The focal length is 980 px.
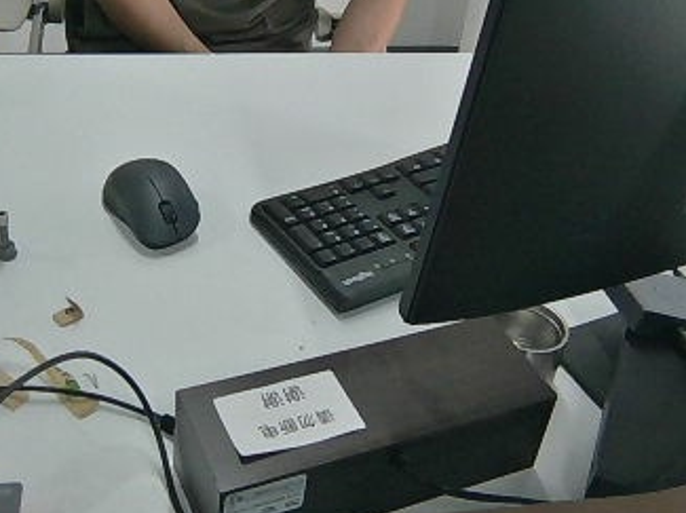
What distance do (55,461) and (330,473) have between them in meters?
0.183

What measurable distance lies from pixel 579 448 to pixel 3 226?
45.9 centimetres

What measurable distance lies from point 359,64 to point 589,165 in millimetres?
599

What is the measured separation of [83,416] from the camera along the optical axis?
65.5 centimetres

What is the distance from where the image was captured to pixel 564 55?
46.0 centimetres

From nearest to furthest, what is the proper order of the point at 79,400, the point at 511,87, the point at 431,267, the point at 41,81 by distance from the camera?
the point at 511,87, the point at 431,267, the point at 79,400, the point at 41,81

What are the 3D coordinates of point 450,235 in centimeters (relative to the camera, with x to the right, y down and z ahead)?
(5.7, -1.1, 52.0)

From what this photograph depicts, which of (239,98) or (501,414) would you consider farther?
(239,98)

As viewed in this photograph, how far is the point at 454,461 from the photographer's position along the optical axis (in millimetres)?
623

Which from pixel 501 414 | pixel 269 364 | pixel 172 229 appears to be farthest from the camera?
pixel 172 229

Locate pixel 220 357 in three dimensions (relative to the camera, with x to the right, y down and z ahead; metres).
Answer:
(-0.089, 0.074, 0.715)

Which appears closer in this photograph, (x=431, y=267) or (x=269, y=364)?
(x=431, y=267)

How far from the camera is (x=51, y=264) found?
76.8 centimetres

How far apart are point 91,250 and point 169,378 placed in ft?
0.510

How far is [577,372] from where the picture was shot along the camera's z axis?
74.2 centimetres

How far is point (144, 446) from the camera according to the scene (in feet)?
2.113

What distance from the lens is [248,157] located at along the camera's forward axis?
3.020 ft

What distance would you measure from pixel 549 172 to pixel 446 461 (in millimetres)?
204

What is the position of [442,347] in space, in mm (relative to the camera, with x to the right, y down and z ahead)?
(65, 60, 657)

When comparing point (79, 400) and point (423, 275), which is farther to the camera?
point (79, 400)

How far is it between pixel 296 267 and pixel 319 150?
0.184 metres

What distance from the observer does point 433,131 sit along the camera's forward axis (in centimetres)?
99.6

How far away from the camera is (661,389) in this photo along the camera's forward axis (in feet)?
2.259
